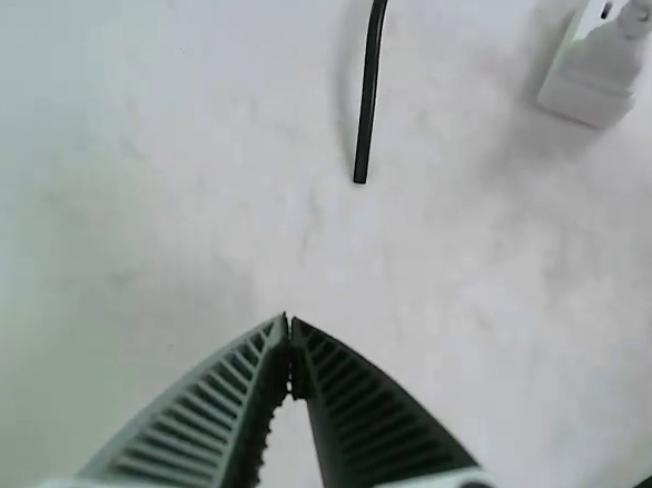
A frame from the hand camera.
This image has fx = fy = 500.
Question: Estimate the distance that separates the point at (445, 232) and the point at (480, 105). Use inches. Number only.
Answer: 2.0

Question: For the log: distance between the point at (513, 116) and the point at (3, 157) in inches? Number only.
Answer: 8.4

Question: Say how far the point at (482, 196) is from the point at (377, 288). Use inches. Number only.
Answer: 2.0

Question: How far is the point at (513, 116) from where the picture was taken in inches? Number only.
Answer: 7.4

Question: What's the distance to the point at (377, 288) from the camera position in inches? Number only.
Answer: 7.3

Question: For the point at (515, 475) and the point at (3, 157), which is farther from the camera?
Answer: point at (3, 157)

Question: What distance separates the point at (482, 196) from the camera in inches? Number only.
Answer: 7.3

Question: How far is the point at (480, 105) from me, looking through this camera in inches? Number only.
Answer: 7.5

